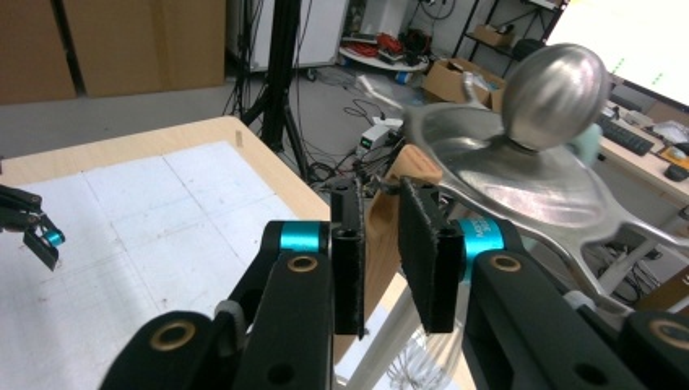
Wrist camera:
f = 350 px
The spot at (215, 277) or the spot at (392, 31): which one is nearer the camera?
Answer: The spot at (215, 277).
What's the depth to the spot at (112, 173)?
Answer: 2.0 ft.
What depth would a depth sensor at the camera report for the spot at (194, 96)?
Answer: 6.7 ft.
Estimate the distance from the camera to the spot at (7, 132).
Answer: 4.9 ft.
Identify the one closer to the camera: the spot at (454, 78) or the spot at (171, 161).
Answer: The spot at (171, 161).
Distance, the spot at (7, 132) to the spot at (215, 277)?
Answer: 5.4 ft.
